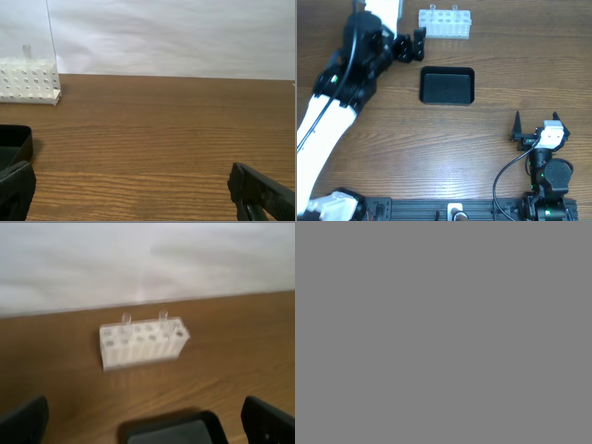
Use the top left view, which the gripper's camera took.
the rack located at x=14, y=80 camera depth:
42.0 cm.
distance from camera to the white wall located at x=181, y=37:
57.8 cm.
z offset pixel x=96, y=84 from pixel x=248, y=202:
47.3 cm.
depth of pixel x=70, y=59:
58.7 cm.
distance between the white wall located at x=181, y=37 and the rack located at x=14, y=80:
44.2 cm.
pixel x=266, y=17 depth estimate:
56.6 cm.
